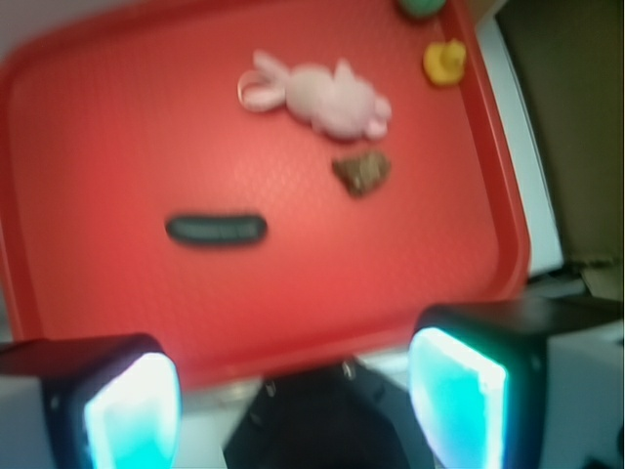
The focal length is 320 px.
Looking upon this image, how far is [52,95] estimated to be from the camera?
252 millimetres

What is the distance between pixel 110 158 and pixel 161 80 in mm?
75

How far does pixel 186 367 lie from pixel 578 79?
36.9 cm

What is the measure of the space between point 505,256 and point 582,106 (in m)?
0.127

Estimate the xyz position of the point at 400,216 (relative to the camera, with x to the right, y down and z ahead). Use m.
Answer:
(0.082, -0.018, 0.254)

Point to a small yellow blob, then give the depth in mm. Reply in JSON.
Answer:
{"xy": [443, 61], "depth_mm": 240}

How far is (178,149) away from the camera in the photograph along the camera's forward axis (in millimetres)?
252

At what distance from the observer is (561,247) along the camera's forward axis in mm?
264

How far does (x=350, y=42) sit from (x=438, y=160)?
0.397ft

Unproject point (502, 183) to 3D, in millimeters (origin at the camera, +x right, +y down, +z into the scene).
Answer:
(159, -43, 242)

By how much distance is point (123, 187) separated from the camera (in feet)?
0.823

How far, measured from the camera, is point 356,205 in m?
0.254

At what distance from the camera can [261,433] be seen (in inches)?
9.15

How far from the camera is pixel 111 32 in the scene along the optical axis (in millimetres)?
251

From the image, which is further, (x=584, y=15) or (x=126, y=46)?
(x=126, y=46)

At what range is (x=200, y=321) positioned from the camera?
249 mm
